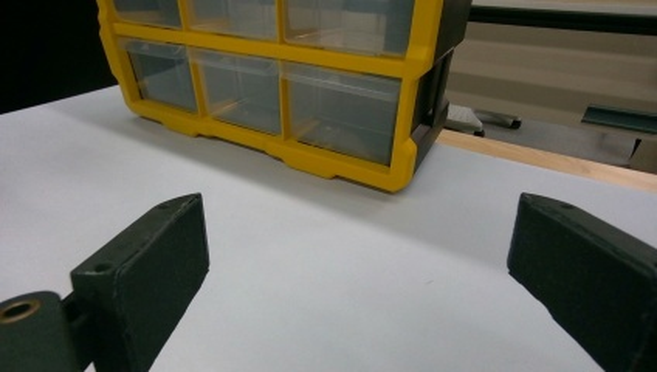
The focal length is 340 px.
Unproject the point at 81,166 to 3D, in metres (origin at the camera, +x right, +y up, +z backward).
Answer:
(-0.257, 0.021, -0.349)

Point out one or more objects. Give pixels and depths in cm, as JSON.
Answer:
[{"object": "box", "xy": [310, 93], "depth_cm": 31.2}]

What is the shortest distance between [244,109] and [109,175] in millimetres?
151

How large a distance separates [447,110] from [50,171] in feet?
1.40

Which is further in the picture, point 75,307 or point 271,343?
point 271,343

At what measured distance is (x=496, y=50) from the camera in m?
1.19

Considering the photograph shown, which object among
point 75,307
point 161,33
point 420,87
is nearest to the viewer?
point 75,307

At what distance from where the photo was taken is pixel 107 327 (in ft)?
0.20

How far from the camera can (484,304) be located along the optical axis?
21.3 cm

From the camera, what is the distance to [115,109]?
0.48 m

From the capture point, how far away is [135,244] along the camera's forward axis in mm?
68

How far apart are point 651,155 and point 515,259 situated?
167.7 cm

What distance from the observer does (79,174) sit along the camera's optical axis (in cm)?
33.6

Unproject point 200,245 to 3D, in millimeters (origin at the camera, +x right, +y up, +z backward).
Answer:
(-34, -16, -90)

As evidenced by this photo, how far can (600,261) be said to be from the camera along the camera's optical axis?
0.226 feet

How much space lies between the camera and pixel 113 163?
0.35 meters

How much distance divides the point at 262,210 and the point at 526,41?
123.0 centimetres

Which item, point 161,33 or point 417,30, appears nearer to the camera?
point 417,30
